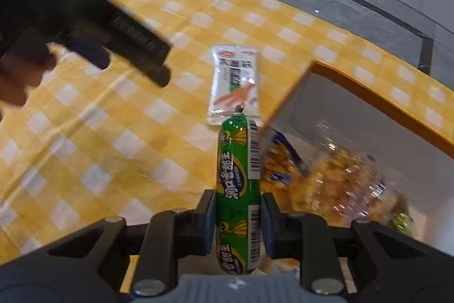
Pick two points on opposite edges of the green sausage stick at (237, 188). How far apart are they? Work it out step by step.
Physical size ≈ 1.8 cm
Edge pixels: (216, 188), (260, 188)
Size in pixels = 260 - 216 = 44 px
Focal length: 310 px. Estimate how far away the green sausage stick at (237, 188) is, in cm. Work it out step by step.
Distance = focal length × physical size / size in pixels = 310 × 1.8 / 44 = 12.7 cm
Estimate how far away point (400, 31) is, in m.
1.150
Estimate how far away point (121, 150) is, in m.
0.297
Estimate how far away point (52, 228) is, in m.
0.245
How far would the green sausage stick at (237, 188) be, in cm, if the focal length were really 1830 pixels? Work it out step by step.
Distance = focal length × physical size / size in pixels = 1830 × 1.8 / 44 = 74.9 cm
